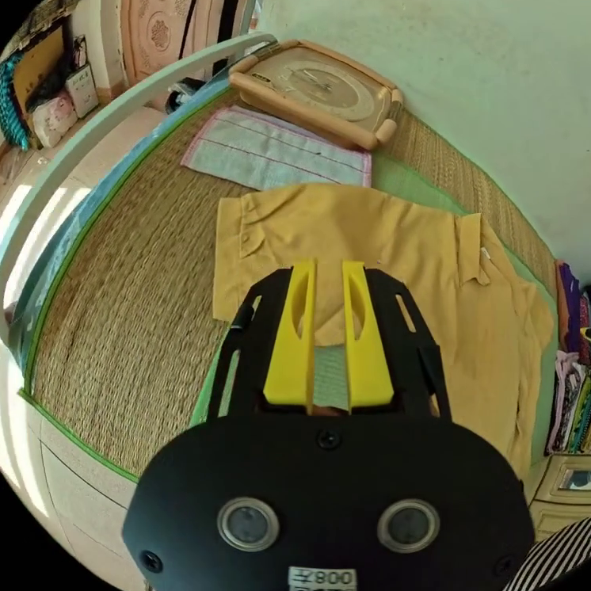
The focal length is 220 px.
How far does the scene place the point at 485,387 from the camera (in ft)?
1.150

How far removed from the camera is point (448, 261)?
1.280ft

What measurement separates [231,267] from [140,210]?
171 mm

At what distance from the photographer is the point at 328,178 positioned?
34.3cm

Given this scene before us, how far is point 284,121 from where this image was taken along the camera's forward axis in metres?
0.354

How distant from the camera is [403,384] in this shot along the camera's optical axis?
63mm

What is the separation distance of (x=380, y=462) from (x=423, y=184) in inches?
21.92

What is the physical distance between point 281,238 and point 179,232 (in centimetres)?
14.7

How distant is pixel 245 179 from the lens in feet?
1.039

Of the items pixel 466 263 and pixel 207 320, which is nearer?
pixel 207 320

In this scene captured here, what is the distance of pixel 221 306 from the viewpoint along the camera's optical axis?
11.17 inches

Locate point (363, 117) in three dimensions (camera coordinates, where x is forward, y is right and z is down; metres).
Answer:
(0.378, 0.138, -0.392)

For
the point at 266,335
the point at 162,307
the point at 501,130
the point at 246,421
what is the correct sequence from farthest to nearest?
the point at 501,130 > the point at 162,307 > the point at 266,335 > the point at 246,421

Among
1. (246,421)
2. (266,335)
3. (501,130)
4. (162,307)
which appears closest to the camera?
(246,421)

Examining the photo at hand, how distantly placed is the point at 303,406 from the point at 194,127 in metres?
0.450

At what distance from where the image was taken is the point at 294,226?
1.038ft

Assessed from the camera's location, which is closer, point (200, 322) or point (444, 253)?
point (200, 322)

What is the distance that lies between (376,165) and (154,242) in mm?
436

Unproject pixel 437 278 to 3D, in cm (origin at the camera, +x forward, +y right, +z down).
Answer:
(37.8, 27.6, -2.9)

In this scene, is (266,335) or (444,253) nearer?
(266,335)

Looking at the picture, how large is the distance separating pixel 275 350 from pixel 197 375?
23.2 centimetres

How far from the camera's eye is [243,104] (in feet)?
1.122

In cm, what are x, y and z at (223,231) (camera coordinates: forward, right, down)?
(29.9, -10.2, -8.7)
